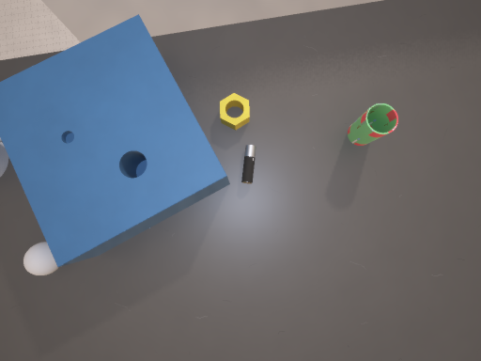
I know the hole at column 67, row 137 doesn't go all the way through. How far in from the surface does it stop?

approx. 0.7cm

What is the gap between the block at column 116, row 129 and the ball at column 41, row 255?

approx. 2.9cm

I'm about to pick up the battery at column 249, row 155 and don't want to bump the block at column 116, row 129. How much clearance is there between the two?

approx. 1.5cm

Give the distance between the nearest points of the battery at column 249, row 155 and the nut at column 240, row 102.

approx. 2.7cm

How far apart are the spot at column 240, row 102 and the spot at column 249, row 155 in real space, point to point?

approx. 7.2cm

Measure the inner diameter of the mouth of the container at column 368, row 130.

approx. 3.4cm

